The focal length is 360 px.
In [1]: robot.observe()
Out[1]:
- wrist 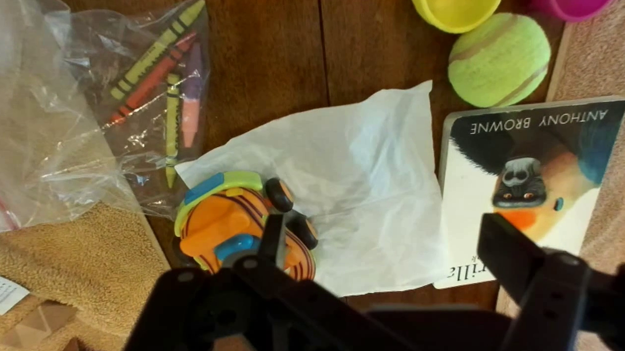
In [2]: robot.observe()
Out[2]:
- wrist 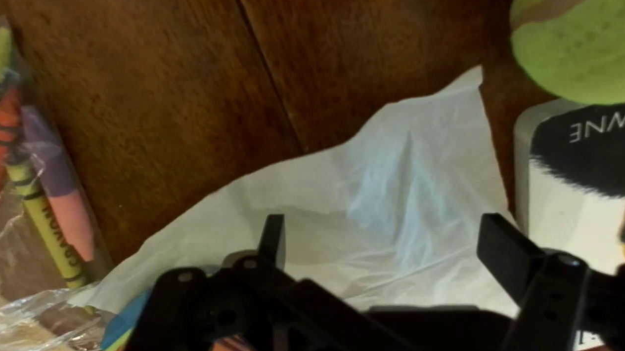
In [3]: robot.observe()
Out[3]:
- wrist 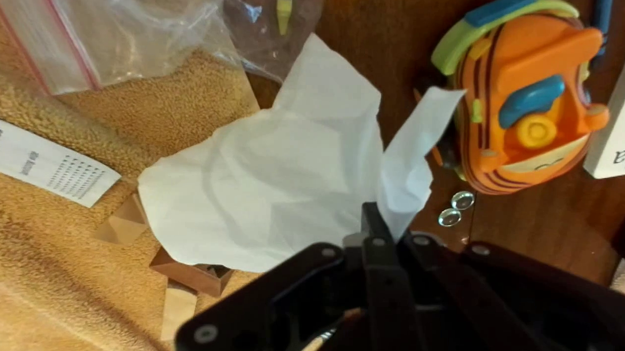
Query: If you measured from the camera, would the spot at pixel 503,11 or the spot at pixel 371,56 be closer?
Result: the spot at pixel 503,11
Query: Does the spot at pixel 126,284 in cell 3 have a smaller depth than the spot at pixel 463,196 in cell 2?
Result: no
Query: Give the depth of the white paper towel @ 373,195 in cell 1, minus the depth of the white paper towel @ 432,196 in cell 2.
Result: 0.137 m
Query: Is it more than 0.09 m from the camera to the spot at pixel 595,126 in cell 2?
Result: yes
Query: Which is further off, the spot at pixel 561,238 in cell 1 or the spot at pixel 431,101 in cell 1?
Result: the spot at pixel 561,238 in cell 1
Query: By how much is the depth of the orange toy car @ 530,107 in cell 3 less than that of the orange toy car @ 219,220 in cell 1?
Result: 0.055 m
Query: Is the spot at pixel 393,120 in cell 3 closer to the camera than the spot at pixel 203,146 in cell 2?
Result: no
